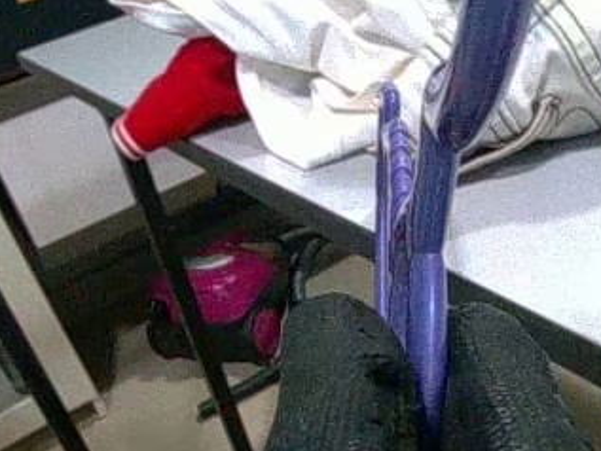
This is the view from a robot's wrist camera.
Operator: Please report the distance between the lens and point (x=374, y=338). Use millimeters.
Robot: 80 mm
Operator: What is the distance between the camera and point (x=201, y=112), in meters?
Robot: 0.452 m
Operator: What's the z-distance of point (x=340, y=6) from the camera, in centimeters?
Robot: 40.9 cm
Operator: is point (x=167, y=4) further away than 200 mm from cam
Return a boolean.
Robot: true
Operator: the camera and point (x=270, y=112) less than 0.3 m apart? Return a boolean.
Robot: false
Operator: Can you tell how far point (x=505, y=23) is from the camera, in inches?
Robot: 2.5 in
